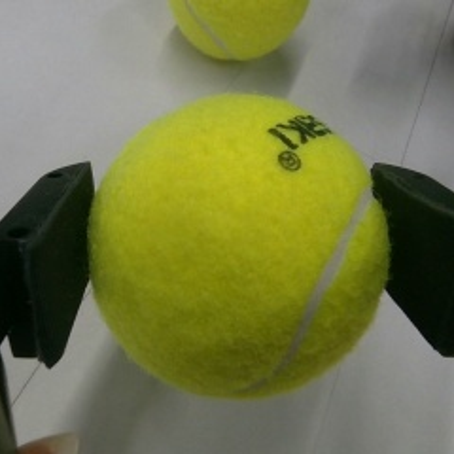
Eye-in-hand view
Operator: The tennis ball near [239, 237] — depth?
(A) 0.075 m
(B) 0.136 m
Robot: A
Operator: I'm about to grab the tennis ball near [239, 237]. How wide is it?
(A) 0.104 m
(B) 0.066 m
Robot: B
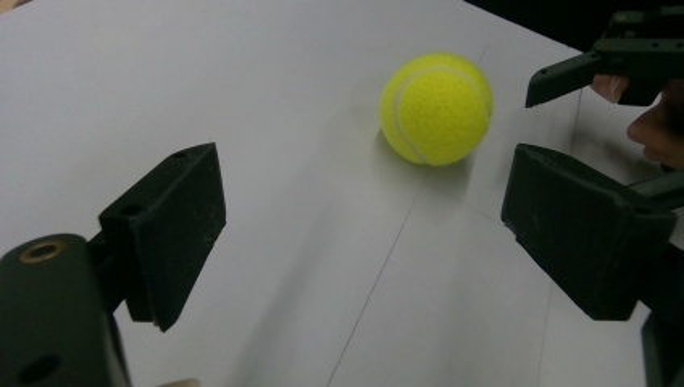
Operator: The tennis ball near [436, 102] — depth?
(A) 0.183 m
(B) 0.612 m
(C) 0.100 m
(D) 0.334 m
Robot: A
